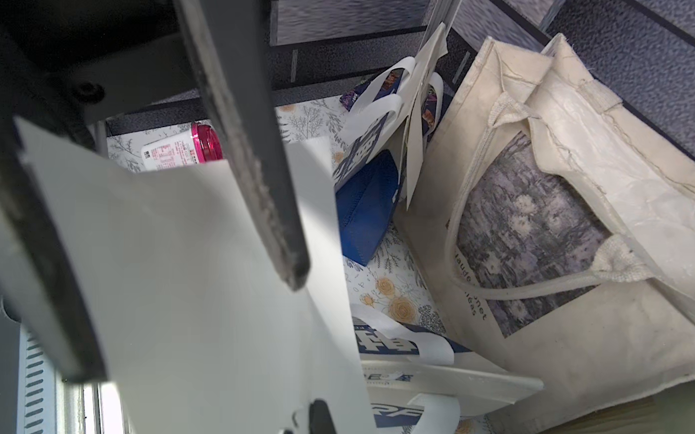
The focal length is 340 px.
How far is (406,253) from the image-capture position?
580 mm

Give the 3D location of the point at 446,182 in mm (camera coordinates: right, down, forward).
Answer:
(141, -47, 519)

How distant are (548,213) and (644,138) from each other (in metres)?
0.145

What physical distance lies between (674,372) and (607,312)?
0.069 m

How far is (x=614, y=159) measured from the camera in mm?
442

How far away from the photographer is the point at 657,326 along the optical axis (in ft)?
1.004

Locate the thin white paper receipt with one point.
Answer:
[183,291]

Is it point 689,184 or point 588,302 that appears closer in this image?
point 588,302

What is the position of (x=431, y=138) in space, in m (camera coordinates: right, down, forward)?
(0.119, -0.107, 0.518)

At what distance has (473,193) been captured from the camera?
47.7cm

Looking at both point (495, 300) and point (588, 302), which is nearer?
point (588, 302)

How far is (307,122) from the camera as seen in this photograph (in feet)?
2.316

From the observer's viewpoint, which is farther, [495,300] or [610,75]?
[610,75]

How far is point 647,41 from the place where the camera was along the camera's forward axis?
20.74 inches

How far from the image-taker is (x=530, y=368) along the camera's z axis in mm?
420

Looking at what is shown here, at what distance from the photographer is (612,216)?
33.2 centimetres

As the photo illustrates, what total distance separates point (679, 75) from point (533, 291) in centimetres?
36.9

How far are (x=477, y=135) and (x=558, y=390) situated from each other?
0.951ft
